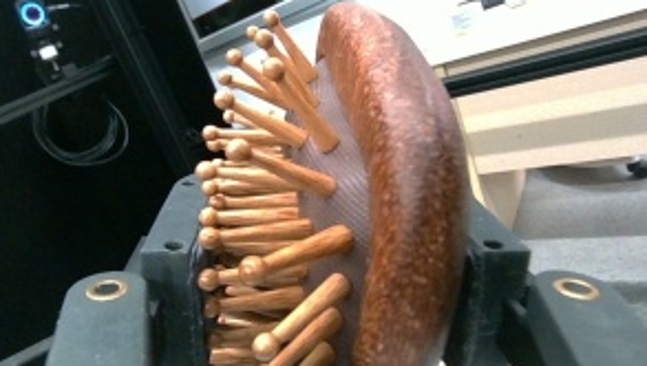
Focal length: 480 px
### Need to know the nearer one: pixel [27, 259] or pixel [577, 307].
pixel [577, 307]

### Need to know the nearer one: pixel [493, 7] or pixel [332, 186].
pixel [332, 186]

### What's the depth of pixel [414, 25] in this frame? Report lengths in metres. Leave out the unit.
1.30

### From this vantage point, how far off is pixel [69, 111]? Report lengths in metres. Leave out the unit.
1.31

